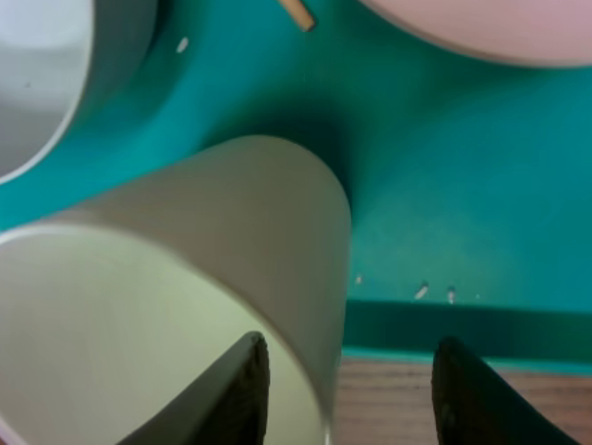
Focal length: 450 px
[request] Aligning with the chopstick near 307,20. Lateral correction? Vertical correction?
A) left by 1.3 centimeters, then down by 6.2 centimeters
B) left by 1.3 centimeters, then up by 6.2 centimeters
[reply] B
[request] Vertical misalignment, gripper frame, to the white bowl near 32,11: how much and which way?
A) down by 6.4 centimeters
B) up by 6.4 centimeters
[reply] B
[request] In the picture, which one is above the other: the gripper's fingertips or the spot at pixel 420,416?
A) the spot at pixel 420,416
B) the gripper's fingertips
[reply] B
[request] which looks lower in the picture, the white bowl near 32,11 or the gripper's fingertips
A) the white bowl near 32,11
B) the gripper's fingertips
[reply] B
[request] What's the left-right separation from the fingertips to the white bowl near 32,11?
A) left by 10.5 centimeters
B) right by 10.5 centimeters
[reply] A
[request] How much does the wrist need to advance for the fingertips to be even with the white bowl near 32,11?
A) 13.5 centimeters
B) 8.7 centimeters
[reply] B
